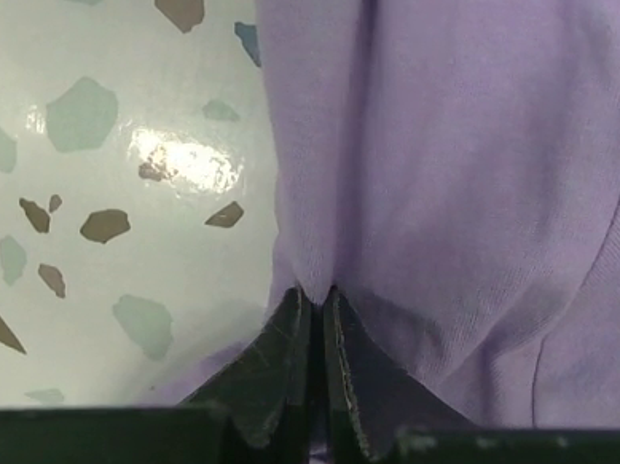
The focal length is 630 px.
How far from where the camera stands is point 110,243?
6.39 inches

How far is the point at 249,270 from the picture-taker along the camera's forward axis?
0.519 ft

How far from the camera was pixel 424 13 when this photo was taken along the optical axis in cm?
12.9

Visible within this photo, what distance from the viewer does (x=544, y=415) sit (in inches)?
6.08

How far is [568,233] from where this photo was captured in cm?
13.4

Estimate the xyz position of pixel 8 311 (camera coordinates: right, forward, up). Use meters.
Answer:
(-0.083, 0.174, -0.022)

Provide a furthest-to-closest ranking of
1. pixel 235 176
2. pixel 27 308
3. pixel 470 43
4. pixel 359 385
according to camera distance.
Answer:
pixel 27 308 → pixel 235 176 → pixel 470 43 → pixel 359 385

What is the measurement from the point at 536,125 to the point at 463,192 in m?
0.021

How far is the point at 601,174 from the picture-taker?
129mm

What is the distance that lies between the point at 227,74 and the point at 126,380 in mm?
89

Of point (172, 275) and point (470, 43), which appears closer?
point (470, 43)

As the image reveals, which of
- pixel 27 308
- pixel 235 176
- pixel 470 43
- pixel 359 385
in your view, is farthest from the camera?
pixel 27 308

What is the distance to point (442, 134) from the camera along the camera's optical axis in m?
0.136

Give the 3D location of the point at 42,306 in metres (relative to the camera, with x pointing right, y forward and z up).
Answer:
(-0.073, 0.171, -0.020)

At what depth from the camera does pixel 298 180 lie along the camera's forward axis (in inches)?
5.57

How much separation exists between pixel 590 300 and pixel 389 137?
2.31 inches

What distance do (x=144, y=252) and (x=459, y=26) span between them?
0.094 metres

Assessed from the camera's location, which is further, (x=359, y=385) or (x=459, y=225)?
(x=459, y=225)

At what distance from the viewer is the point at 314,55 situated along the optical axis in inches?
5.15

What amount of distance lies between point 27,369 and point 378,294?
0.103 meters

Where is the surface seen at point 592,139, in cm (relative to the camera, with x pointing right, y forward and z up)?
(5.8, 12.8, 1.9)

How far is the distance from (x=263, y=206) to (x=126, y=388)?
6.8cm

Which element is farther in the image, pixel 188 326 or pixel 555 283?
pixel 188 326
